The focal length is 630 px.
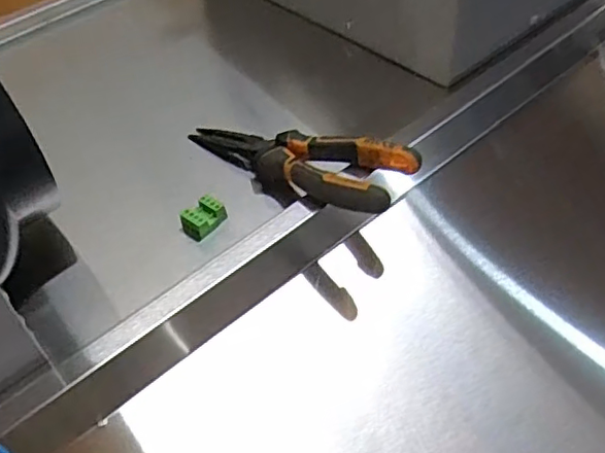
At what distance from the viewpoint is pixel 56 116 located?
2.988ft

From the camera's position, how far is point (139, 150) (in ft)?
3.08

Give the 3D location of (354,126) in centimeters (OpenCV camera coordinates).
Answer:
(5.9, -11.6, 72.1)

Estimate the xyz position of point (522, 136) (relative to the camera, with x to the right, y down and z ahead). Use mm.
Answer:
(604, -248, 1724)

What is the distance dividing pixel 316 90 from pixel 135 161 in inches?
13.27

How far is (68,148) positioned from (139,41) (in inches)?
7.48

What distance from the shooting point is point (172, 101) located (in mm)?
915

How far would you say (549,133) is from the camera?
159.8 centimetres

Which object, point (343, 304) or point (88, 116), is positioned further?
point (88, 116)

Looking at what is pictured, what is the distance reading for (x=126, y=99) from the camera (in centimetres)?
91.4

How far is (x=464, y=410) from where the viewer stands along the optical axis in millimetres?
463

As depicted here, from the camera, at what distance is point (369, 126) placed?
0.70 m

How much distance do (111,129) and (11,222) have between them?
55.5 cm

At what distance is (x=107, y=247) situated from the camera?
37.61 inches

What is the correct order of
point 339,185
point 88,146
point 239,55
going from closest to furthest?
point 339,185
point 239,55
point 88,146

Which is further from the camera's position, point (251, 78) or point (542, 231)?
point (542, 231)

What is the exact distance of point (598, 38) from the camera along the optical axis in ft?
2.40

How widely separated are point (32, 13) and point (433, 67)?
0.48 m

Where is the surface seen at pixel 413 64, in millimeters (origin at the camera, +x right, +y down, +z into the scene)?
(110, -161, 622)

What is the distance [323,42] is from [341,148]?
0.824 feet

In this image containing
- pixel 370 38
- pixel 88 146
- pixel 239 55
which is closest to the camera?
pixel 370 38

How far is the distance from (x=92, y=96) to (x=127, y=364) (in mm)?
525
